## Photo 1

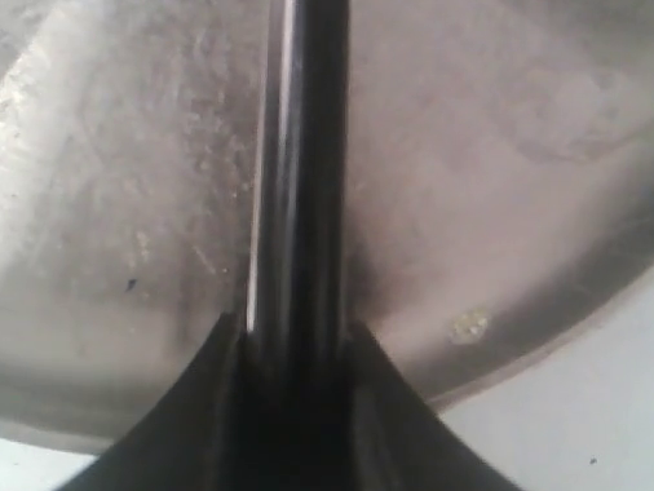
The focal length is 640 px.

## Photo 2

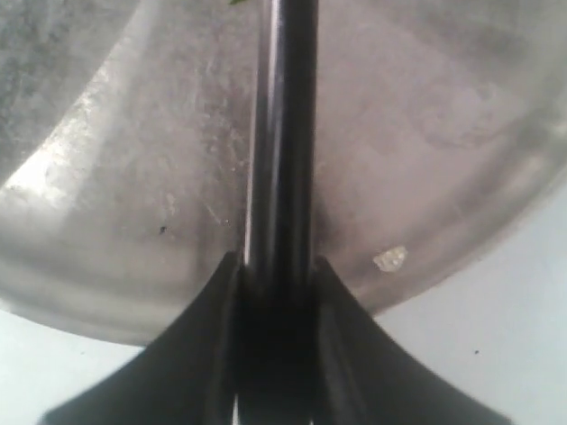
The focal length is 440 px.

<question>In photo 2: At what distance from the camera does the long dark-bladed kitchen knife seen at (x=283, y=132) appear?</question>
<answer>The depth is 10.5 cm.</answer>
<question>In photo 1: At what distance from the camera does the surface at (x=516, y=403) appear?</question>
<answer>The depth is 15.6 cm.</answer>
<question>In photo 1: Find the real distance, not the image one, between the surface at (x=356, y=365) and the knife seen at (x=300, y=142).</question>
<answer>The distance is about 3.7 cm.</answer>
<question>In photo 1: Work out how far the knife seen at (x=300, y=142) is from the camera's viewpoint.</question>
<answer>It's roughly 10.4 cm from the lens.</answer>
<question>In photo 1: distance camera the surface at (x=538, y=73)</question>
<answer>Around 14.3 cm.</answer>
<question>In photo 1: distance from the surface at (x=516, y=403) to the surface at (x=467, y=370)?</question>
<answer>It's about 2.1 cm.</answer>
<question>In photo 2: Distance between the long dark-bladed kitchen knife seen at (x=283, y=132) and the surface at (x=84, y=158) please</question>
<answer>7.8 cm or so.</answer>
